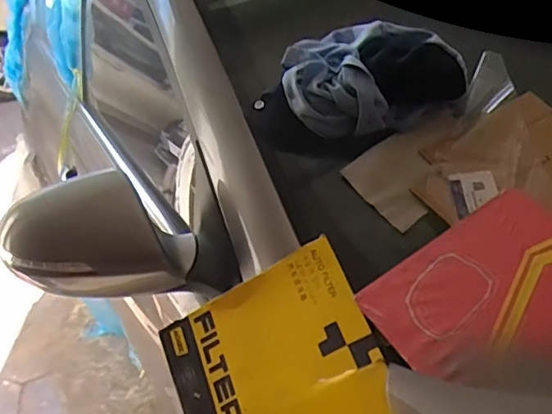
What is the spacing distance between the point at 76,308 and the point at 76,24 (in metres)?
1.478

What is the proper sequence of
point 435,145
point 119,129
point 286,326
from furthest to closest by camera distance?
point 119,129
point 435,145
point 286,326

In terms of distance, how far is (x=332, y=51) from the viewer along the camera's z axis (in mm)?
751

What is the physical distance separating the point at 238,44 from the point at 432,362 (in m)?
0.546

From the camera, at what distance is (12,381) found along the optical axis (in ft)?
7.329

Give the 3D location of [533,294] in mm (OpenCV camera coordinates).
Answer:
(254, 86, 571)

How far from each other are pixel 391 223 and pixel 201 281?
25.6 centimetres

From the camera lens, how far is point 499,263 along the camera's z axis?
0.593m

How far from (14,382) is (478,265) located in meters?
2.121

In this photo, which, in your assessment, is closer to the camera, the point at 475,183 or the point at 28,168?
the point at 475,183

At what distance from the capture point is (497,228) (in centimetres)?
61.7

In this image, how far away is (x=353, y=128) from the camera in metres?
0.713

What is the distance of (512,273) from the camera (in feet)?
1.923

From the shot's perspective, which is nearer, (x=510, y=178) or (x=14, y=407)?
(x=510, y=178)

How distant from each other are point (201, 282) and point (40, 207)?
0.260 metres

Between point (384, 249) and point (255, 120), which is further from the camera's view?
point (255, 120)

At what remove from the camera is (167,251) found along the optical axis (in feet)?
2.393

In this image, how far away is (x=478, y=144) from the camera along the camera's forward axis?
69.7cm

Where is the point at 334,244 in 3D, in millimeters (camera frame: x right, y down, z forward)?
(65, 41, 644)

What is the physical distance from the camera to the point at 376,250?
2.112 feet

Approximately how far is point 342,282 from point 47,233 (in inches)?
17.83

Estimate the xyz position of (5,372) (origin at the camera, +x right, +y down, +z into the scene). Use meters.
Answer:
(-1.099, 0.673, 2.350)

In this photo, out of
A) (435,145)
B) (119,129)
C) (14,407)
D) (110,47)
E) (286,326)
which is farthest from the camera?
(110,47)
